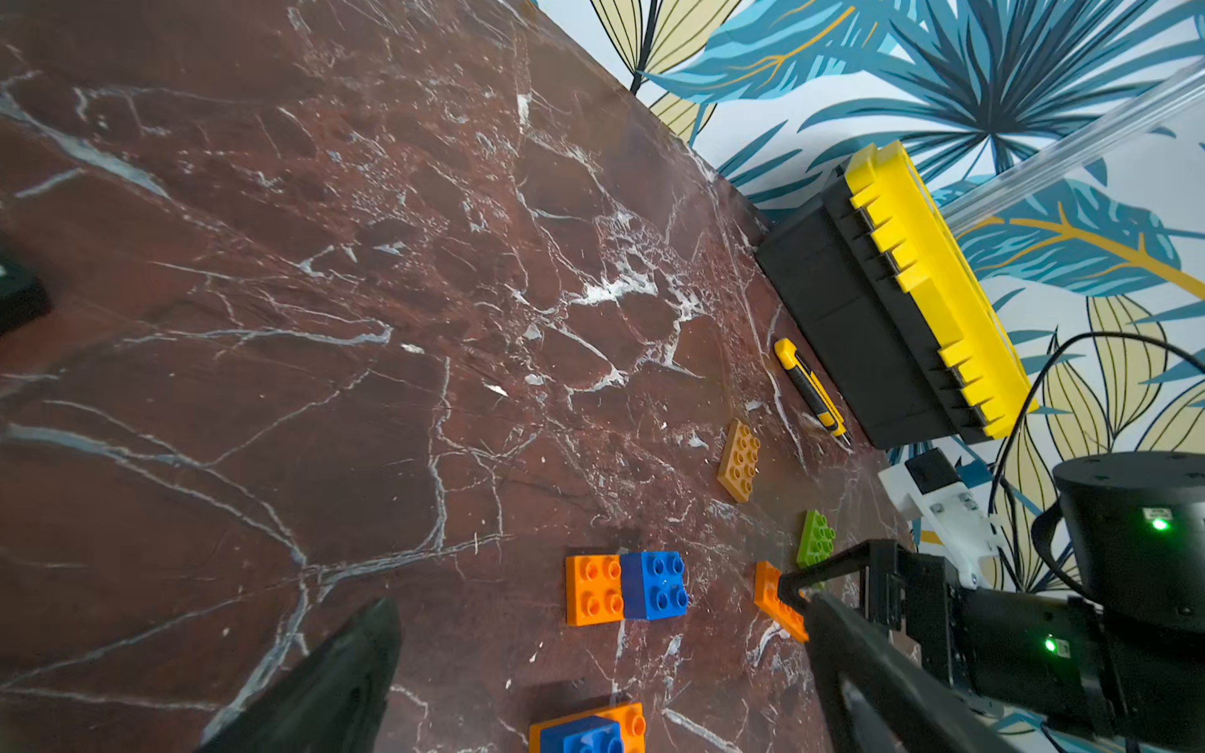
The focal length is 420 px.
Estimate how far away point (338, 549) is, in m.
0.173
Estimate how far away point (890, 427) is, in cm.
57.8
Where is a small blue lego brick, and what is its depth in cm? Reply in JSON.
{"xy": [650, 578], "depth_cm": 23.3}
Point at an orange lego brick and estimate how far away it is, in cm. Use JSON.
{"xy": [592, 573], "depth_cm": 23.1}
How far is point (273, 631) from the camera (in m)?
0.152
